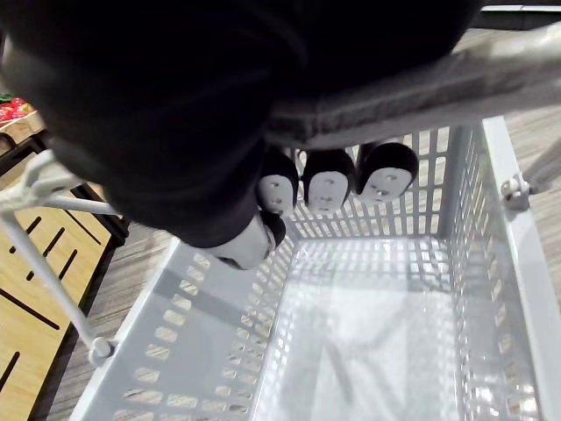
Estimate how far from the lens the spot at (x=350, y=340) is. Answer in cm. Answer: Approximately 30.8cm.
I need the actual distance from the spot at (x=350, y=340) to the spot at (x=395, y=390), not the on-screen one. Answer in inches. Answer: Close to 2.5in.
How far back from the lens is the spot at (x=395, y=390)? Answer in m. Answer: Close to 0.283m.
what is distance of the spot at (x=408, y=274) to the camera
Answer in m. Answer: 0.343m.
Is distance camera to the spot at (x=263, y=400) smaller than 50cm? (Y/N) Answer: Y
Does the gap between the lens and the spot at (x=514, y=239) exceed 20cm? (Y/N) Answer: N
